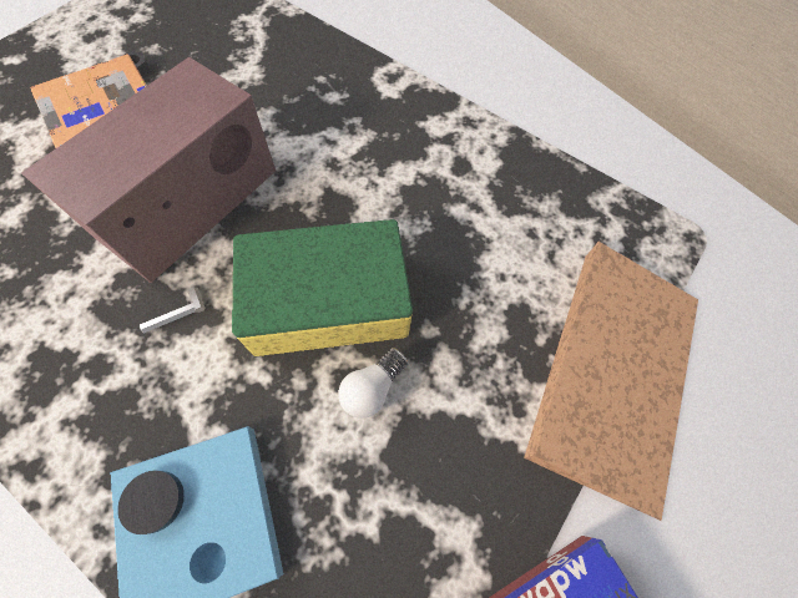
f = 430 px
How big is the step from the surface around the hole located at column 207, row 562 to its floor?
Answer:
1cm
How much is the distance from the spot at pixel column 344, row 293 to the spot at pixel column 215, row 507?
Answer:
12cm
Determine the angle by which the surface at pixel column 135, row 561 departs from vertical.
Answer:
90 deg
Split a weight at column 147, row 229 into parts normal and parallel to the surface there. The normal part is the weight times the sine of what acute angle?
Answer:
0 deg
